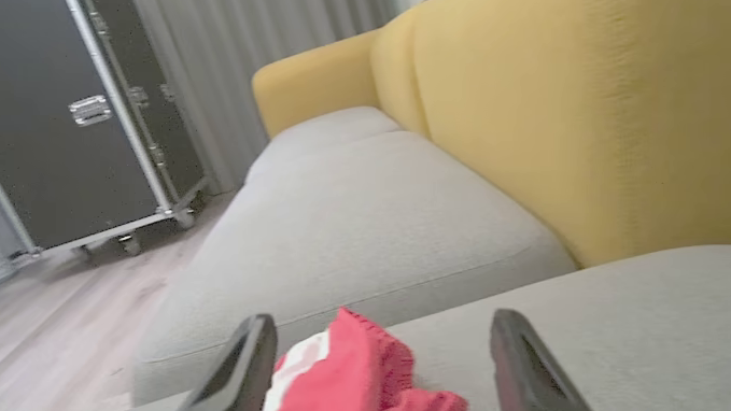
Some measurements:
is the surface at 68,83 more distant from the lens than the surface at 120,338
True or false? True.
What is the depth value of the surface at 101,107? 8 feet.
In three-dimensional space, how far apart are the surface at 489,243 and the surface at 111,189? 8 feet.
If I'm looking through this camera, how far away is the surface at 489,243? 2 feet.
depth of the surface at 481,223 2 feet.
